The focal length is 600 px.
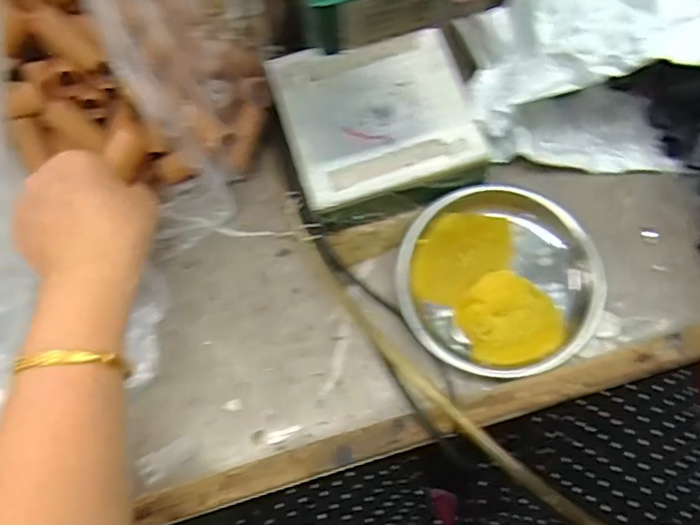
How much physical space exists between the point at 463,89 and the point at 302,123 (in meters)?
0.113

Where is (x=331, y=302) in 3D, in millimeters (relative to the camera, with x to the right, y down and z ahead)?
(-13, 28, 417)

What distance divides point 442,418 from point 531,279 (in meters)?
0.123

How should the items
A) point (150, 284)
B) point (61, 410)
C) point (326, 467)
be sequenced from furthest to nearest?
point (150, 284) > point (326, 467) > point (61, 410)

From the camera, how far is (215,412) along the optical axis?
39.3 cm

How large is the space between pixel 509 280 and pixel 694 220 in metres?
0.143

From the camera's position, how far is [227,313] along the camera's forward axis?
0.415 metres

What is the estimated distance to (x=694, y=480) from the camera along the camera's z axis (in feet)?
1.469

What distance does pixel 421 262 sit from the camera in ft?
1.344

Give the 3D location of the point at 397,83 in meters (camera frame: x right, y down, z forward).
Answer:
(0.033, -0.124, 0.414)

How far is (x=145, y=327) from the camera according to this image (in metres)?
0.390

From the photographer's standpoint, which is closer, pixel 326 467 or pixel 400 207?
pixel 326 467

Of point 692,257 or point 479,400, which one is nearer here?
point 479,400

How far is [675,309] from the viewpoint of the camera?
0.403 m

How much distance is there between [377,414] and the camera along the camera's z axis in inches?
15.46

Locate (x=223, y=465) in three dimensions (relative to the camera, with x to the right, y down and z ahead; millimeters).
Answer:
(-81, 130, 382)

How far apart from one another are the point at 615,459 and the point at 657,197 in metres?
0.198

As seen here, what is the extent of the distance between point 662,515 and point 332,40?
0.401 meters

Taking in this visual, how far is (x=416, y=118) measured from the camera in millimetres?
405

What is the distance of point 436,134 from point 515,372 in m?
0.165

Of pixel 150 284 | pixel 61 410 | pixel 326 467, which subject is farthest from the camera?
pixel 150 284

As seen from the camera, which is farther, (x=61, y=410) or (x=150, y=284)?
(x=150, y=284)

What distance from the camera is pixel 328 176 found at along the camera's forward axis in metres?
0.395
